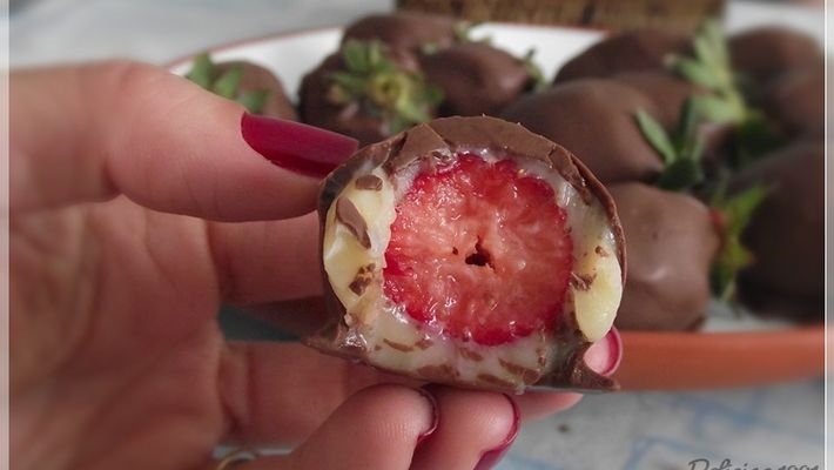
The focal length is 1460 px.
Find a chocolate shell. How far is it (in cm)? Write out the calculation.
Position in the image: (423, 344)
Endpoints: (322, 229), (618, 297)
Apparent span = √((618 - 322)² + (297 - 229)²) = 304 px
True span ≈ 4.6 cm
Depth = focal length × true span / apparent span = 1460 × 4.6 / 304 = 22.1 cm
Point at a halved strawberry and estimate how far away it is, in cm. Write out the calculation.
Position in the image: (479, 253)
Endpoints: (404, 199), (562, 307)
Apparent span = √((562 - 404)² + (307 - 199)²) = 191 px
True span ≈ 2.9 cm
Depth = focal length × true span / apparent span = 1460 × 2.9 / 191 = 22.2 cm
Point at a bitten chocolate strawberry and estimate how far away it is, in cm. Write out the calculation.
Position in the image: (471, 257)
Endpoints: (321, 225), (621, 290)
Apparent span = √((621 - 321)² + (290 - 225)²) = 307 px
True span ≈ 4.7 cm
Depth = focal length × true span / apparent span = 1460 × 4.7 / 307 = 22.4 cm
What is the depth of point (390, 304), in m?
0.223
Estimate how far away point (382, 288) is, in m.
0.222
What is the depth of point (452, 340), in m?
0.224
